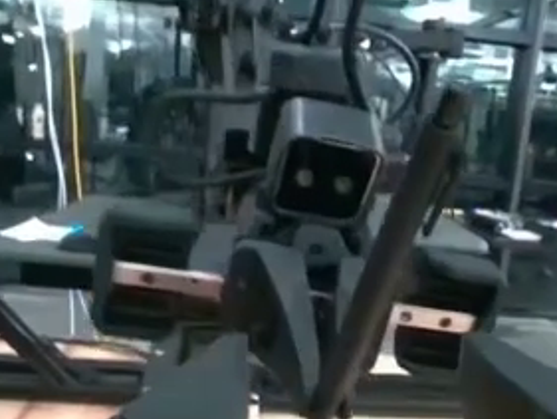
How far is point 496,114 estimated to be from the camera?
3.757 m

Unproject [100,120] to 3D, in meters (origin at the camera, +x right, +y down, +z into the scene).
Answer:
(-0.988, -0.492, 3.642)

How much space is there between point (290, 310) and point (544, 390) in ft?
0.560

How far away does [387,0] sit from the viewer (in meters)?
3.726

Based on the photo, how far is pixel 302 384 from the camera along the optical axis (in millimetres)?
230

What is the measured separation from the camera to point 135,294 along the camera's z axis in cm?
28.8

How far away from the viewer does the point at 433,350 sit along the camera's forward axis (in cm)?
30.7

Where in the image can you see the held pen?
(393, 249)

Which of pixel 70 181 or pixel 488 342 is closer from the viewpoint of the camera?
pixel 488 342

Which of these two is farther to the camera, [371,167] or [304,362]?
[371,167]

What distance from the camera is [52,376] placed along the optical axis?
0.645 m

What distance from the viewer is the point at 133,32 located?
140.58 inches

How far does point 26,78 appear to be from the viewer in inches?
142.47

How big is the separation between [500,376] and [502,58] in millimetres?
3943

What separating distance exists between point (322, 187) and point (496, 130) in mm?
3725

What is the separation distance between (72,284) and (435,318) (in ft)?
2.538

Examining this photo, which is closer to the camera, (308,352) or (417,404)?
(308,352)

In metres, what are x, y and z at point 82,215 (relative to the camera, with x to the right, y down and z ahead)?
(-0.361, 0.012, 1.200)
